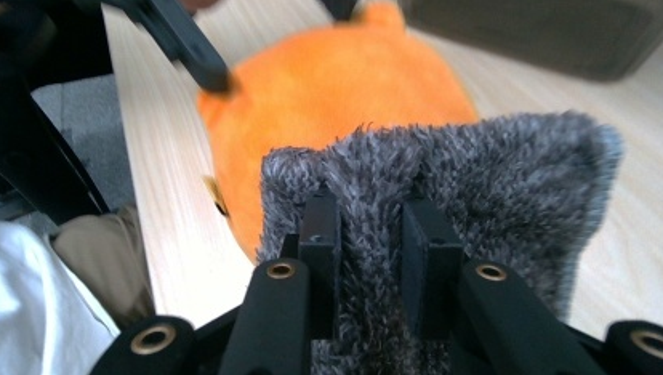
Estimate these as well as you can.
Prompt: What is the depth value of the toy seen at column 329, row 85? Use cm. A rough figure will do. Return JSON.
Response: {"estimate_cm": 14}

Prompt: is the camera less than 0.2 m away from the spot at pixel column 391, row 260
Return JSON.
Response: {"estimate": true}

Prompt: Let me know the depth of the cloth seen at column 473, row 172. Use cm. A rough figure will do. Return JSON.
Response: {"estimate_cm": 9}

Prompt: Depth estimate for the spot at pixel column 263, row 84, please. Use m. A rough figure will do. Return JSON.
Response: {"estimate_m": 0.14}

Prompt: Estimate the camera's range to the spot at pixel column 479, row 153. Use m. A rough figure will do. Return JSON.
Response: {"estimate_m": 0.09}

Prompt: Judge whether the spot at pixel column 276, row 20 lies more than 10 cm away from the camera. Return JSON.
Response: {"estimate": true}

